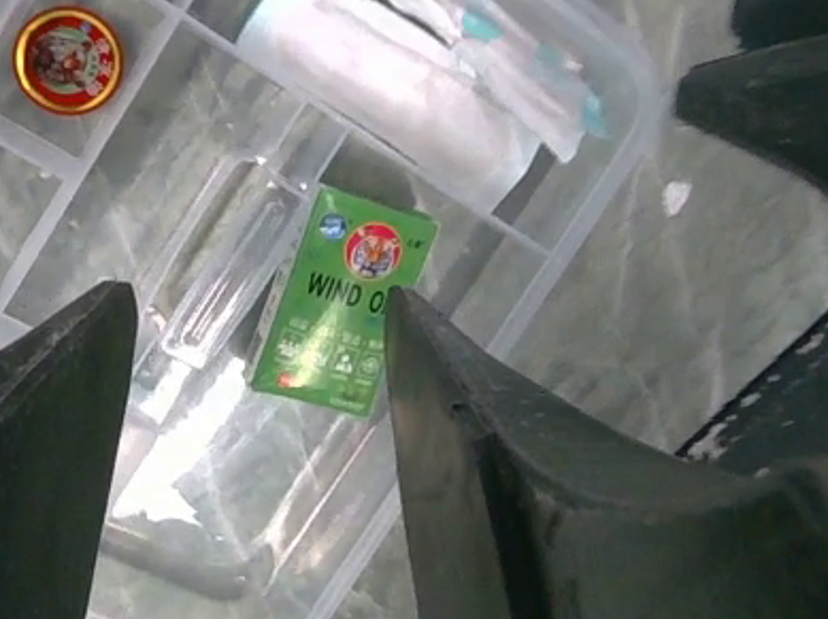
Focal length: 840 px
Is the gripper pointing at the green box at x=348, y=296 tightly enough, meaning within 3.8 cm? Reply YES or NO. NO.
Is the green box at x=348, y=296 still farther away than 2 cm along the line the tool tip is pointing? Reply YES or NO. YES.
